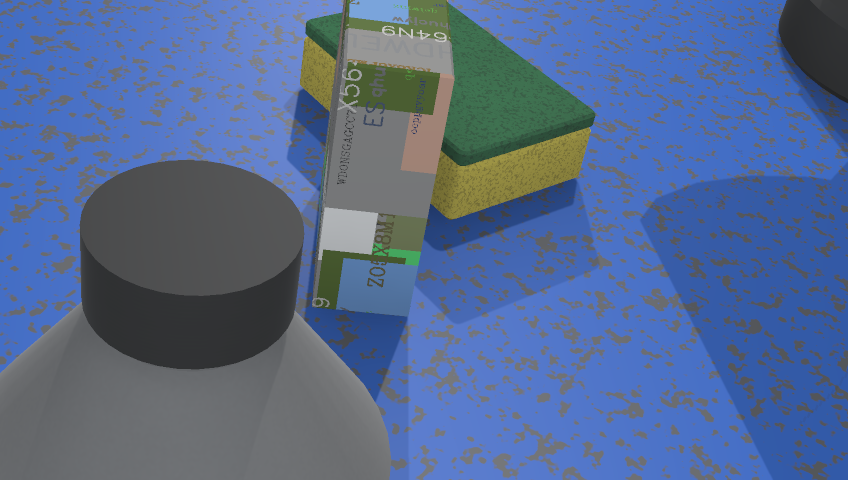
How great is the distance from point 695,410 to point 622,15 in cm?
25.3

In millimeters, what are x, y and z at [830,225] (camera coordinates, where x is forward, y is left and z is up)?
(456, -150, 5)

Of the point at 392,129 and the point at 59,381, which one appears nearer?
the point at 59,381

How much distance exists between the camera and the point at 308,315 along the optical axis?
373mm

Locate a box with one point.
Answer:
(381,152)

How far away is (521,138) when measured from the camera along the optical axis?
0.42 metres

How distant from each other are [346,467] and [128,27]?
34.5cm

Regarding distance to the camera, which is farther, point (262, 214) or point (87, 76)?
point (87, 76)

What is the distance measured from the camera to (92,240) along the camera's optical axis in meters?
0.16

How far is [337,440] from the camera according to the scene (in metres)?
0.18

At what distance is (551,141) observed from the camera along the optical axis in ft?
1.41

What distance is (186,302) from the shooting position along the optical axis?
157 mm

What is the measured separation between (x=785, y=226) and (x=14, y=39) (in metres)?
0.30

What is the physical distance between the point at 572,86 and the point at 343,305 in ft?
0.59

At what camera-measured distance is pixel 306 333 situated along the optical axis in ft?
0.61

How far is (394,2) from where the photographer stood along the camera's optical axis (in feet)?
1.17

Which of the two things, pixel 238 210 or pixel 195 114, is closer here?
pixel 238 210

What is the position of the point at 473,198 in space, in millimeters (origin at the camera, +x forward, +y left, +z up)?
(420, -17, 14)
